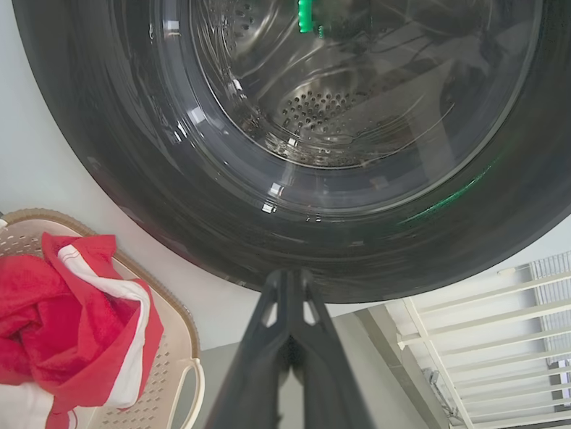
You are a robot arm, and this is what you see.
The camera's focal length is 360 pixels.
Any idea how far the clothes @ (22, 323) is from the door @ (131, 157)? Use cm. A rough figure will do.
around 19 centimetres
Based on this photo, what's the distance between the surface at (268, 193) and the surface at (232, 142)? Use cm. A rough figure will do.
around 6 centimetres
farther from camera: the surface at (210, 222) or the surface at (59, 25)?
the surface at (210, 222)
Find the distance between the door @ (131, 157) and the camera. Use cm. A rough figure will do.
around 31 centimetres
Of the two, the surface at (2, 209) and the clothes @ (22, 323), which one is farther back?
the surface at (2, 209)
Measure the surface at (210, 222) to the surface at (59, 25), straight line. Use cm. A rough figure will do.
around 20 centimetres
Tell me the distance from the camera to the surface at (410, 75). Use cm. A rough figure will do.
around 31 centimetres
Looking at this photo, what's the depth of the surface at (232, 142)? Use cm. A rough figure will do.
around 35 centimetres
